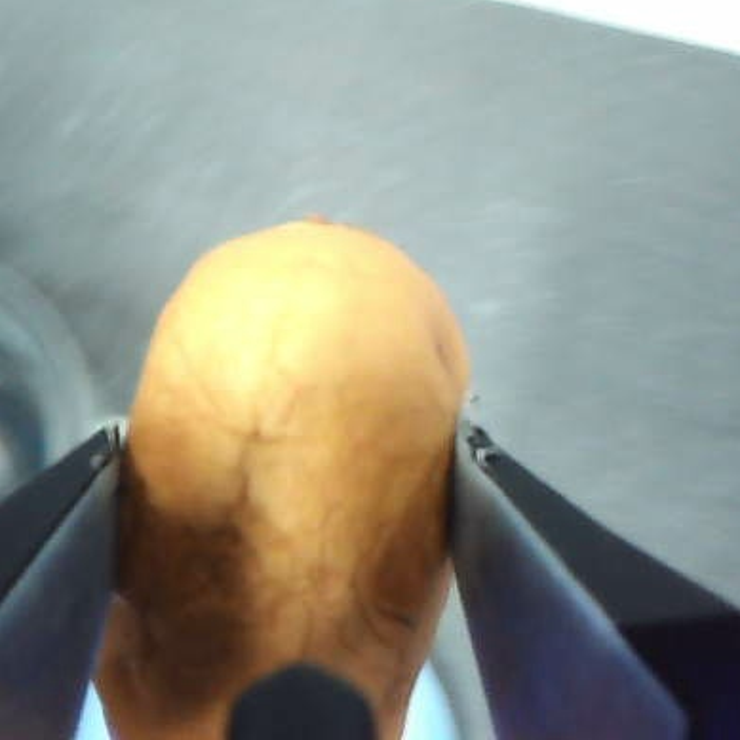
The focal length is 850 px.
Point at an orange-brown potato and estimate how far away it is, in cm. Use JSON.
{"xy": [292, 453], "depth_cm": 10.6}
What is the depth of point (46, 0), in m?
0.693
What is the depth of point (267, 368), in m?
0.108
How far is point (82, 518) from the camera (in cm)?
10.3
